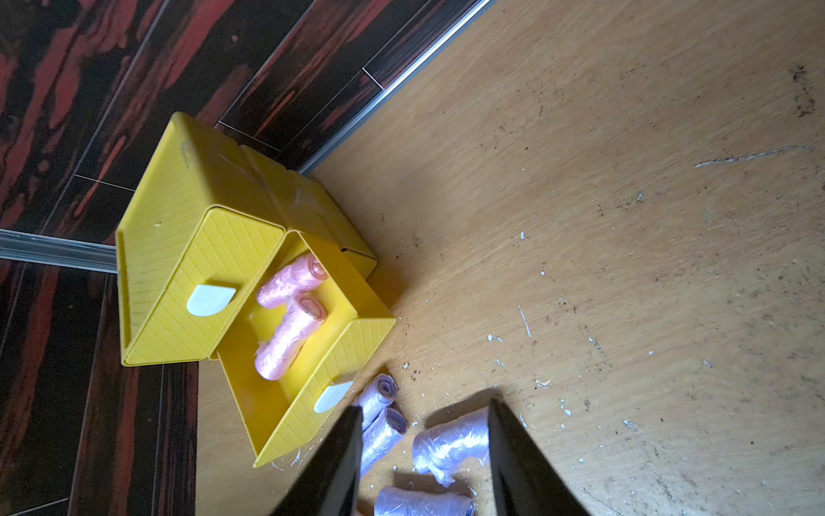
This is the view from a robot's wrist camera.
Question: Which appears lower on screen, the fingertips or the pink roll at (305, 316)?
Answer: The fingertips.

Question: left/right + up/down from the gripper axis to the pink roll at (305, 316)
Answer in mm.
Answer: 129 mm left, 113 mm down.

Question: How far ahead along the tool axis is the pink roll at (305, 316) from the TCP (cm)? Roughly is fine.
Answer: 20 cm.

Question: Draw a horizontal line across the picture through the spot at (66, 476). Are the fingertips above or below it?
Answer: Above.

